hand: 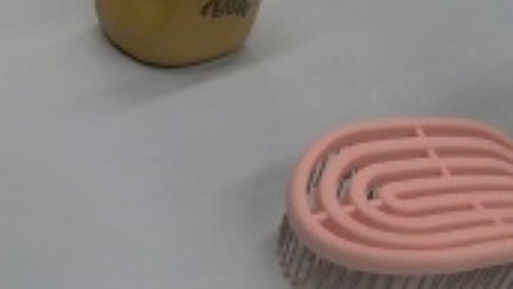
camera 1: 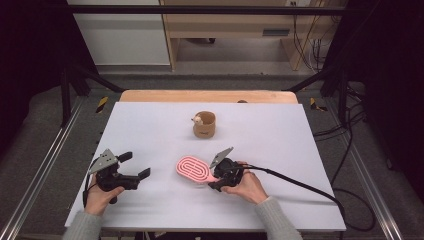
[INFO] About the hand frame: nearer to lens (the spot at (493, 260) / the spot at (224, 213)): the spot at (493, 260)
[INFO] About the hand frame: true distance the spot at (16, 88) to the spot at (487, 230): 19.8 cm
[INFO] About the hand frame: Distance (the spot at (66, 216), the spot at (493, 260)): 13.9 cm
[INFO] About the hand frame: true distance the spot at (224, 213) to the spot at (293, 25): 18.8 cm
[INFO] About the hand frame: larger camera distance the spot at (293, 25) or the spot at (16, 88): the spot at (293, 25)
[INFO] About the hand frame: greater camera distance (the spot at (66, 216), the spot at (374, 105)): the spot at (374, 105)
